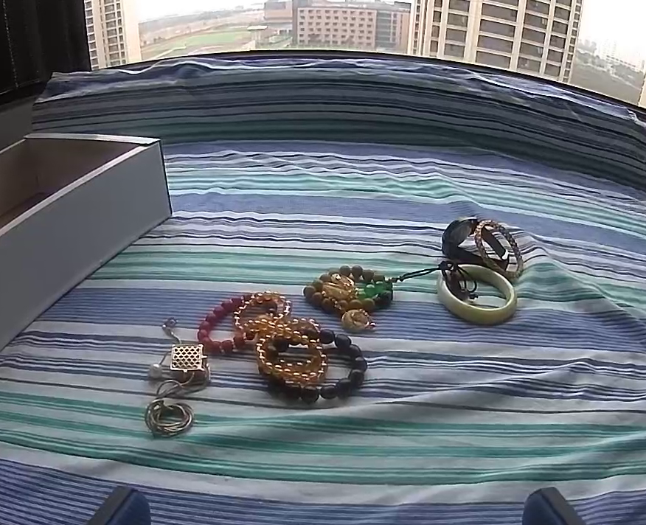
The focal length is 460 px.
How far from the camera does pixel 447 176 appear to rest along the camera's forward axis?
641 mm

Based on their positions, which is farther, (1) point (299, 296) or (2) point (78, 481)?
(1) point (299, 296)

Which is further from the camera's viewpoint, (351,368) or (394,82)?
(394,82)

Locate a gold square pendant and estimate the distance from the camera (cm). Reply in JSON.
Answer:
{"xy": [187, 358], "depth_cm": 32.6}

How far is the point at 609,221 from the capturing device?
57.1cm

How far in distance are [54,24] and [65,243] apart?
732mm

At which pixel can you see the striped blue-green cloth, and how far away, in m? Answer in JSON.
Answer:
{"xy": [416, 473], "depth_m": 0.259}

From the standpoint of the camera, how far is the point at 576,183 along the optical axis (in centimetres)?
67.3

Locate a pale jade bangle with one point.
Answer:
(478, 297)

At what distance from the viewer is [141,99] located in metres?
0.747

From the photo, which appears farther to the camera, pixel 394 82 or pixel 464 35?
pixel 464 35

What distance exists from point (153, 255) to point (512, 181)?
0.515m

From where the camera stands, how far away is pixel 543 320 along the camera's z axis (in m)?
0.381

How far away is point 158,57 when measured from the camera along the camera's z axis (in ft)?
2.869

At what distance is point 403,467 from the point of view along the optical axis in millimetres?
263

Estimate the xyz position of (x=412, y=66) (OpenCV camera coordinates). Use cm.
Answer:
(15.2, -35.3, 74.2)

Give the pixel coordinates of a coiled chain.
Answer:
[169,417]

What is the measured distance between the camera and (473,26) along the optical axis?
2.627 feet

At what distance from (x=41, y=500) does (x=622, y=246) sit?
68.4 centimetres

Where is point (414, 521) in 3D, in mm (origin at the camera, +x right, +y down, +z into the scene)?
(54, 150, 230)

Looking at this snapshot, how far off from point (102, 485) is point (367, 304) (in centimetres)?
25.6

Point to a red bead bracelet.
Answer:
[218, 327]

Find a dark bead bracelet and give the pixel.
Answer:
(344, 383)
